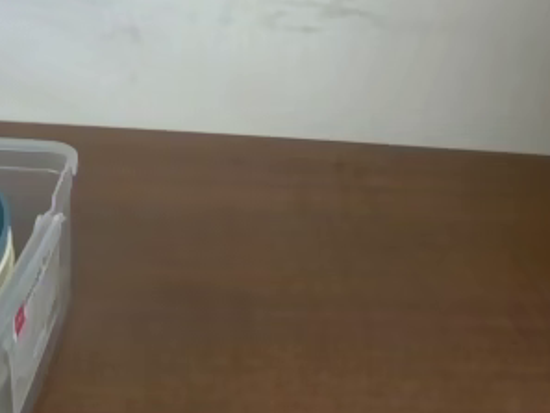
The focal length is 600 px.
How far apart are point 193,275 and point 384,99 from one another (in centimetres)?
30.7

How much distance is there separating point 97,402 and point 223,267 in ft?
0.453

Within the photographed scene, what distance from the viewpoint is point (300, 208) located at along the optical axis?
0.504 m

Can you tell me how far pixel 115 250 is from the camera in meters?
0.424

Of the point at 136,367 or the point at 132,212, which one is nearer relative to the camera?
the point at 136,367

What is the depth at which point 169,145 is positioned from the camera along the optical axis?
58.6 centimetres

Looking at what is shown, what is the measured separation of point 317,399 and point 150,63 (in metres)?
0.384

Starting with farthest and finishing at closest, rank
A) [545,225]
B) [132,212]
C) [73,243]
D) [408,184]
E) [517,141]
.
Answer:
[517,141], [408,184], [545,225], [132,212], [73,243]

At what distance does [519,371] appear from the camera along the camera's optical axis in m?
0.358

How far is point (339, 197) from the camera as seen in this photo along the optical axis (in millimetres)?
528

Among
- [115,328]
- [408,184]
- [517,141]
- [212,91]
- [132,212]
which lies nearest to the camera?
[115,328]

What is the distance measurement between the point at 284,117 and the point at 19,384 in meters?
0.411

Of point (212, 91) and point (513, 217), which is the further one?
point (212, 91)

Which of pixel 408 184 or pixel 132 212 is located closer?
pixel 132 212

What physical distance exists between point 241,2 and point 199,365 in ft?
1.177

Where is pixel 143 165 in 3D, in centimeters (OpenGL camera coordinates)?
(-11.9, 3.7, -54.1)

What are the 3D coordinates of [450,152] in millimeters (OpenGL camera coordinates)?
(185, 57, -635)

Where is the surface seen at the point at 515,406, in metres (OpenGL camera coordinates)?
(0.133, -0.111, -0.335)

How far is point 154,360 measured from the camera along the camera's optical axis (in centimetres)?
33.7

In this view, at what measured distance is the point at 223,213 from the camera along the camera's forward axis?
48.3cm

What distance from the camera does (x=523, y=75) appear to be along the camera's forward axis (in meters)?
0.608

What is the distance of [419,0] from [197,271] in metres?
0.342

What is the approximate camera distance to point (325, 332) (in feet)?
1.219
